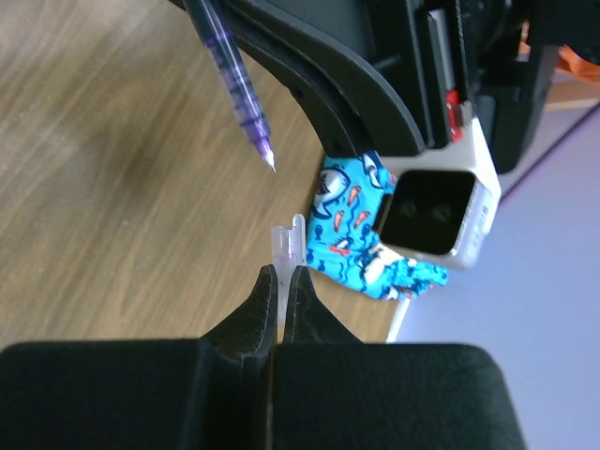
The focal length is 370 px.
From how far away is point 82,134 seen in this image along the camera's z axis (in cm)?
22.4

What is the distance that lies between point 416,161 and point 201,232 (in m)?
0.180

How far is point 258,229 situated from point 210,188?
0.062 m

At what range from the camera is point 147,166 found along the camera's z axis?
0.255 metres

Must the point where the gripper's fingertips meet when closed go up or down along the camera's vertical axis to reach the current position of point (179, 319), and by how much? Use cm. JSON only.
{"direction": "down", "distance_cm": 5.2}

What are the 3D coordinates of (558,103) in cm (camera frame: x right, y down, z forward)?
(40.2, -19.4, 57.2)

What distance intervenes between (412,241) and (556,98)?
56.6 centimetres

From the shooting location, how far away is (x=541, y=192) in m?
0.558

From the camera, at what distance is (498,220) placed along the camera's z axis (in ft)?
1.884

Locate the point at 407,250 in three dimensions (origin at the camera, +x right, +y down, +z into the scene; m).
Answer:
(0.049, 0.011, 0.174)

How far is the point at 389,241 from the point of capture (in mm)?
181

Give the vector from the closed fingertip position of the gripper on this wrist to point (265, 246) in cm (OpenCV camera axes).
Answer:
(-2.8, -0.2, 19.4)

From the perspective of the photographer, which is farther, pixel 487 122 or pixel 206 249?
pixel 206 249

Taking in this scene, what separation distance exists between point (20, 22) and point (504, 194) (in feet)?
2.039

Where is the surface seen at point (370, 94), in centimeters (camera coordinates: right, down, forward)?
(2.5, -4.8, 13.3)

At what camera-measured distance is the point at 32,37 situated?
20.2cm

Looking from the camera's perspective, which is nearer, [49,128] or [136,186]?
[49,128]

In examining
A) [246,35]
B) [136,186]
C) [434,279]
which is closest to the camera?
[246,35]

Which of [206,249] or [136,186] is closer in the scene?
[136,186]

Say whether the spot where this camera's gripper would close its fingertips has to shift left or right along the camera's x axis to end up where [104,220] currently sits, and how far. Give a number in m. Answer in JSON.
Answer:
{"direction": "left", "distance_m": 0.123}

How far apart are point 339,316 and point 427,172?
0.968 ft

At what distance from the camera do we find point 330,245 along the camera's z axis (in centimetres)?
37.0

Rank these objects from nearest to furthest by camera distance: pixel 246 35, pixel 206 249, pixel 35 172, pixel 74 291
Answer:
1. pixel 246 35
2. pixel 35 172
3. pixel 74 291
4. pixel 206 249

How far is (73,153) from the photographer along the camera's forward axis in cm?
22.2

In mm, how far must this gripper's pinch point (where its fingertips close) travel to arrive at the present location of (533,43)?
150

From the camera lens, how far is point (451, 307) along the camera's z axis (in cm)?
54.9

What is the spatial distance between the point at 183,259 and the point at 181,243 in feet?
0.041
